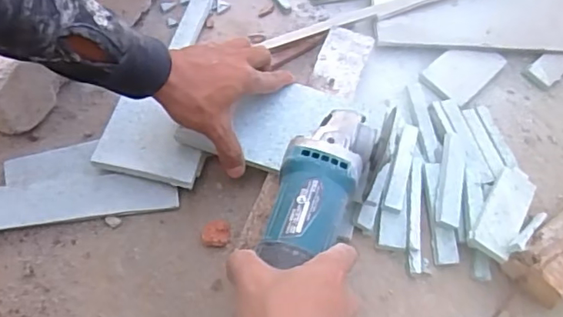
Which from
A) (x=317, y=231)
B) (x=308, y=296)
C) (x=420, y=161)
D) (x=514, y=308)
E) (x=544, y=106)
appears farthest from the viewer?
(x=544, y=106)

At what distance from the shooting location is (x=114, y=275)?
1.652ft

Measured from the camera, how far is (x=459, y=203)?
1.766ft

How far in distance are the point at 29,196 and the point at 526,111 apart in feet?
1.77

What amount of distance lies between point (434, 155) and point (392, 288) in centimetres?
14.5

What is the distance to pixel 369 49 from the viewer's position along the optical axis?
600mm

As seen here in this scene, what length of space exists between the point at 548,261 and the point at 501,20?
30.8 centimetres

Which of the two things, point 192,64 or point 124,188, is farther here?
point 124,188

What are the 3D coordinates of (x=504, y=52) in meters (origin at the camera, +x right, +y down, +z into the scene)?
(0.266, -0.126, 0.655)

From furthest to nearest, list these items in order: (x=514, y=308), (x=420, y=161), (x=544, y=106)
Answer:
(x=544, y=106) > (x=420, y=161) > (x=514, y=308)

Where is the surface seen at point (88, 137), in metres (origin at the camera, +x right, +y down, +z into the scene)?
(-0.201, -0.022, 0.569)

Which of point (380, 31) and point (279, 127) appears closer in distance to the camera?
point (279, 127)

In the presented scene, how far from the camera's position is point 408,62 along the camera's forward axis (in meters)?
0.64

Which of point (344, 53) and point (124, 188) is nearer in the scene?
point (124, 188)

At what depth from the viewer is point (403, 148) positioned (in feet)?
1.86

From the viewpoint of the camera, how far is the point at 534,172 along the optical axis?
1.938ft

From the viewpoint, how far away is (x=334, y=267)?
0.38m

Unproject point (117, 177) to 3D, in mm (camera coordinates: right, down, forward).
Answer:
(-159, 18, 533)

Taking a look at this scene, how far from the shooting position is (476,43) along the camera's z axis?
25.76 inches

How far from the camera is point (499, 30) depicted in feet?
2.15

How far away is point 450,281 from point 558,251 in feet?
0.33

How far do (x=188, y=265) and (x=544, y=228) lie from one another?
1.112 ft

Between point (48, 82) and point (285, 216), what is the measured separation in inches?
11.76
